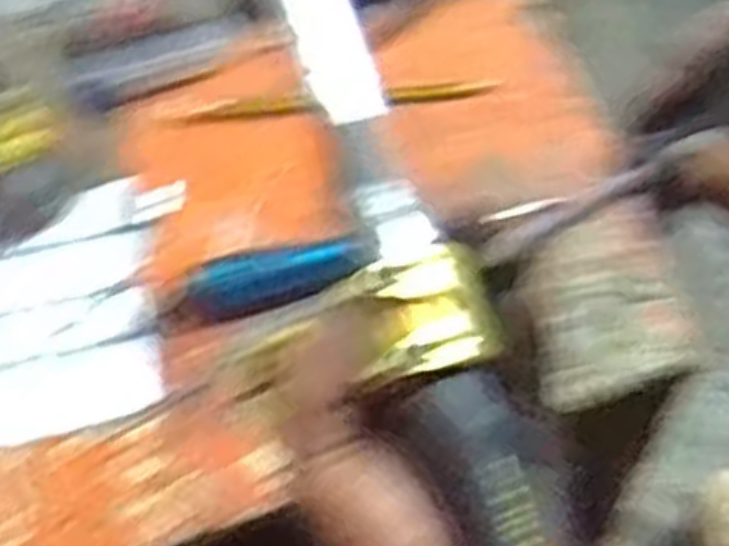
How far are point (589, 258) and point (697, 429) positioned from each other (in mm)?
507

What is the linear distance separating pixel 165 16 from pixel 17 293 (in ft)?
0.59

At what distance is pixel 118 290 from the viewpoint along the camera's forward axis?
2.072 ft

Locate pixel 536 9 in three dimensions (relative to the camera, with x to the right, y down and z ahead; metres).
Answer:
(0.107, -0.164, 0.711)

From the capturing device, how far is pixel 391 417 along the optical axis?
1.367 feet

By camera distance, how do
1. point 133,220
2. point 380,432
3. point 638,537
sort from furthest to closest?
1. point 638,537
2. point 133,220
3. point 380,432

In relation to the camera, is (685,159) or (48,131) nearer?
(685,159)

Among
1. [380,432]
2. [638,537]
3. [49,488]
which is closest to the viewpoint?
[380,432]

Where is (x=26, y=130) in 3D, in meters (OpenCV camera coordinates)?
(-0.177, -0.075, 0.622)

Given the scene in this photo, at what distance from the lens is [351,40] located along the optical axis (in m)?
0.46

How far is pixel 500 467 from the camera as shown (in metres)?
0.40

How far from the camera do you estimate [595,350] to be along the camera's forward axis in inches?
23.66

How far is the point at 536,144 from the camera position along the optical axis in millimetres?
655

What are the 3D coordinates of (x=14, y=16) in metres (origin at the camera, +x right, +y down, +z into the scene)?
(-0.190, -0.140, 0.642)

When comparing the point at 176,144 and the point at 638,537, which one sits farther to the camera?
the point at 638,537

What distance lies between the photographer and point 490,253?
434 millimetres

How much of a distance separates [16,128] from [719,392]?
2.381 feet

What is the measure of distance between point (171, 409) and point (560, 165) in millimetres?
247

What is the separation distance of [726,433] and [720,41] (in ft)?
2.42

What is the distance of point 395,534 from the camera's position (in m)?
0.40

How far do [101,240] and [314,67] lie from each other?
0.791 feet

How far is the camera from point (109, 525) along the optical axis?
1.890 feet

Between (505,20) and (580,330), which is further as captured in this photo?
(505,20)
